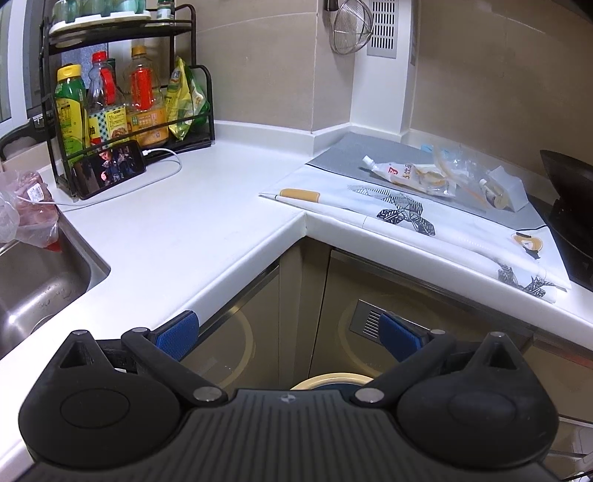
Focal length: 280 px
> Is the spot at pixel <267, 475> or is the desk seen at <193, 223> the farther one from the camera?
desk seen at <193, 223>
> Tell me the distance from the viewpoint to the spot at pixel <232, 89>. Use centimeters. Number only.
60.7
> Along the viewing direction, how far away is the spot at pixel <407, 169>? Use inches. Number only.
20.3
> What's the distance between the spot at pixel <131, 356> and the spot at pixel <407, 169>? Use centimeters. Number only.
56.5
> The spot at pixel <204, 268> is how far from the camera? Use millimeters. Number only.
286
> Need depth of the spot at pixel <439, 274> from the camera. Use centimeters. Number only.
31.4
